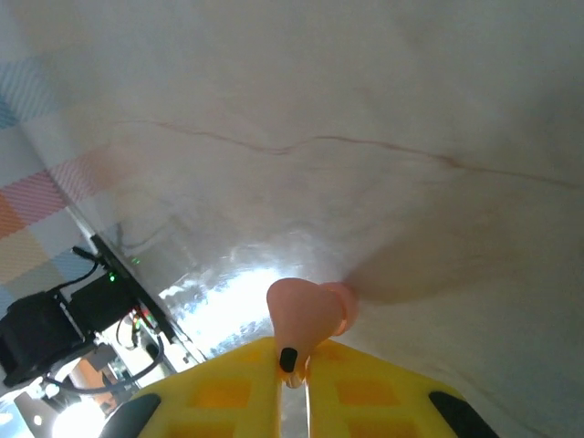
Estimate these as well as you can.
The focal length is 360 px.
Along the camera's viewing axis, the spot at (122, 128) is 154 mm out.
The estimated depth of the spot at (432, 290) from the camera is 65 mm.
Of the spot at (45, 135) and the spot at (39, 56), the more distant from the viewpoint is the spot at (45, 135).
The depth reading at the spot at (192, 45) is 82 mm.
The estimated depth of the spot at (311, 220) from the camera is 83 mm.
